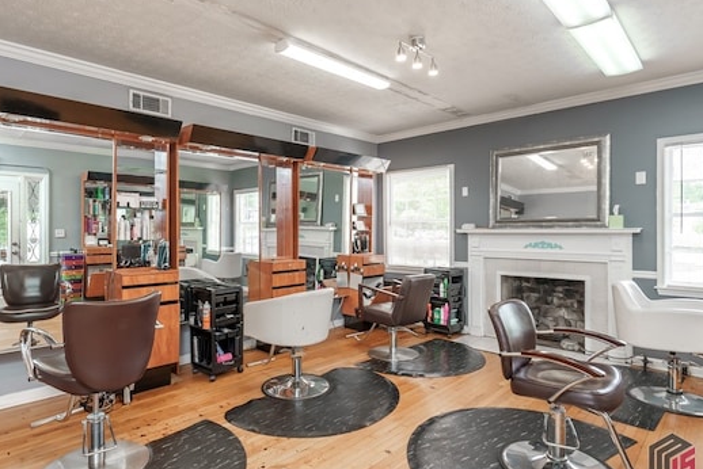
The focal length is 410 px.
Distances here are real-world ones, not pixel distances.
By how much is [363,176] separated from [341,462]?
396 centimetres

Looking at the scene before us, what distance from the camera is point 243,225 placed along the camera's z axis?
4.37 m

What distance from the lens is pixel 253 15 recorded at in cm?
266

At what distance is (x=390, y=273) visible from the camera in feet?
20.2

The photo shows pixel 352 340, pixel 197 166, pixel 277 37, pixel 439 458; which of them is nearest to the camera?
pixel 439 458

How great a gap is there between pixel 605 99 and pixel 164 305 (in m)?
4.74

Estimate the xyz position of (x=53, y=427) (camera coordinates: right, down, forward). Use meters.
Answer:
(-2.01, 1.30, 2.68)

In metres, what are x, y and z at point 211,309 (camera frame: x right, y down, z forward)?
(-1.24, 0.66, 3.58)

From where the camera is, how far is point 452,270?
535 cm

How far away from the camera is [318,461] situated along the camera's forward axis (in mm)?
2399

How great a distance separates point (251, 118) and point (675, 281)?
457 cm

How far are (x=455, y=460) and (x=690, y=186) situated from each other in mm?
3489

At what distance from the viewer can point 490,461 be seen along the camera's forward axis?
2460mm

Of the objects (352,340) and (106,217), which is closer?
(106,217)

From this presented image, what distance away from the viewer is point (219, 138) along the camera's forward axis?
12.5 ft

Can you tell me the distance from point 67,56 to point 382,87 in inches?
105

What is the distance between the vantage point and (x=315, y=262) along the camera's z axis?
5.10 m

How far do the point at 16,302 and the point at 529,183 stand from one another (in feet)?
16.8

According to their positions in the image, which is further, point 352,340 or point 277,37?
point 352,340

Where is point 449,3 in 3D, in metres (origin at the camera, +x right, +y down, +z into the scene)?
(0.60, -1.44, 2.59)

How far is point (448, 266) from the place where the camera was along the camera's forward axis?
5.63 metres

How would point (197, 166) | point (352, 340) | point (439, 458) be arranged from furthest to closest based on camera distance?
point (352, 340)
point (197, 166)
point (439, 458)

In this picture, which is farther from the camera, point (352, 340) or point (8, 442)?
point (352, 340)
